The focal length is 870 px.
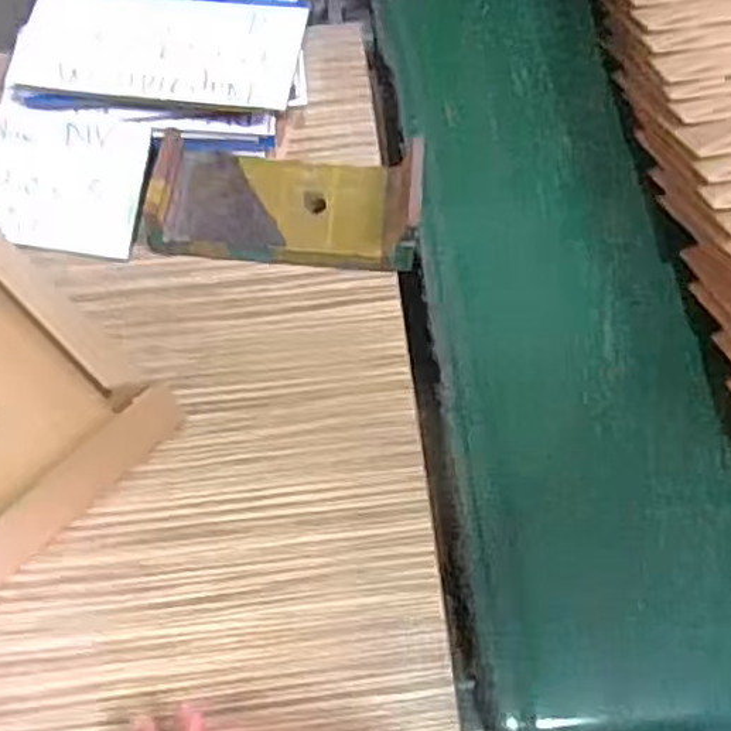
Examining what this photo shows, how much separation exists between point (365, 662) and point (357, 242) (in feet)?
1.144

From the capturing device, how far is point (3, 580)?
0.644m

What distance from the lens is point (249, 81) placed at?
0.772 metres

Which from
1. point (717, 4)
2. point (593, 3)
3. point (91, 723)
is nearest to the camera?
point (91, 723)

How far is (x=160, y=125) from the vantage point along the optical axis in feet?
2.577

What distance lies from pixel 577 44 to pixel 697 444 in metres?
0.490

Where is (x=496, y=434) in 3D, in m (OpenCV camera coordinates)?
(0.113, 0.059, 0.750)

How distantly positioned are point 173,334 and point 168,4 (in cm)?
34.1

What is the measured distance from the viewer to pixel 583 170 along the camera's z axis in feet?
2.867

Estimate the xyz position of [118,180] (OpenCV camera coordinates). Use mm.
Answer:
(-223, -167, 783)

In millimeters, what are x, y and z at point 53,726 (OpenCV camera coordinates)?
(-214, 246, 610)

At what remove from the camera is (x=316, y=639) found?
63.3 centimetres

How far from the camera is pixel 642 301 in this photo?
2.617 feet

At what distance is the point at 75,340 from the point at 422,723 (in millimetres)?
402

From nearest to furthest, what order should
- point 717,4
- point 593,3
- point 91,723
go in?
point 91,723
point 717,4
point 593,3

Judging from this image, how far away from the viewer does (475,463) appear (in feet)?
2.414

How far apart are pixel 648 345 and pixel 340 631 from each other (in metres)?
0.371

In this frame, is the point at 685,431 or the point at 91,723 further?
the point at 685,431

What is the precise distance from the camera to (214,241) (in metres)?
0.761

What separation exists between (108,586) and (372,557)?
0.197 m

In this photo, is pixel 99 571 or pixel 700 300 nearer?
pixel 99 571

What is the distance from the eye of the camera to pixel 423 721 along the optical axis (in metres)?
0.599

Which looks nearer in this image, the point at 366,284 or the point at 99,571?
the point at 99,571
